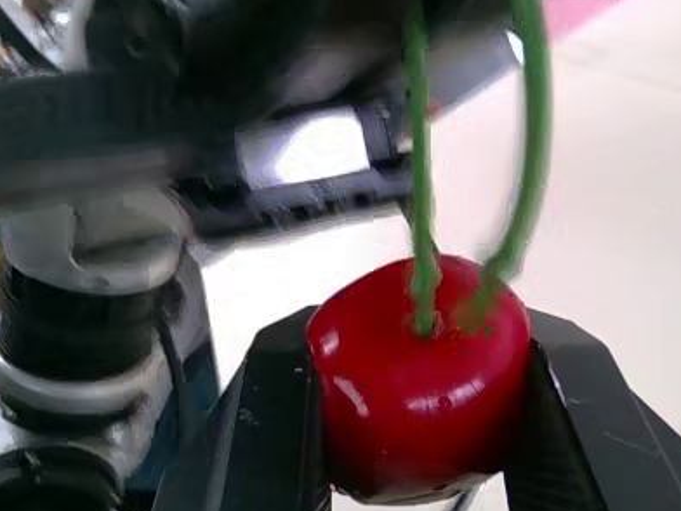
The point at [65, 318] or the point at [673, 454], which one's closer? point at [673, 454]
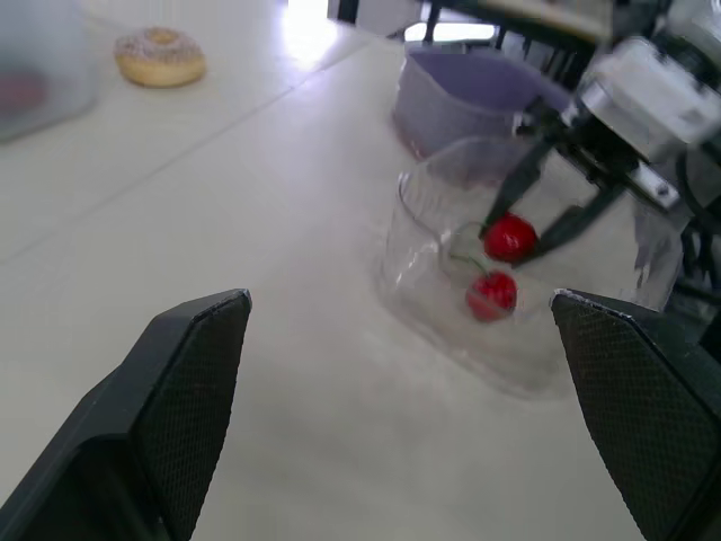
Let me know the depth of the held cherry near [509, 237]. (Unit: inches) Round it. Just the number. 11
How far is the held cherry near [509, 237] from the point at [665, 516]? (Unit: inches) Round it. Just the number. 9
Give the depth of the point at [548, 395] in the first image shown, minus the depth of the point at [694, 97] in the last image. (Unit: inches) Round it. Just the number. -4
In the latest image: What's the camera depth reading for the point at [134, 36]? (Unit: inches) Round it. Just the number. 17
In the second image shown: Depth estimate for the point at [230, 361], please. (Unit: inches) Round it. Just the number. 3
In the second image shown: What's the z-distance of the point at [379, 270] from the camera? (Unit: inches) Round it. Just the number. 12
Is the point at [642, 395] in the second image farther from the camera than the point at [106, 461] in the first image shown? No.
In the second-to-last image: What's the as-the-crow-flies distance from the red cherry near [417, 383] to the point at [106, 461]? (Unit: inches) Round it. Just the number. 10
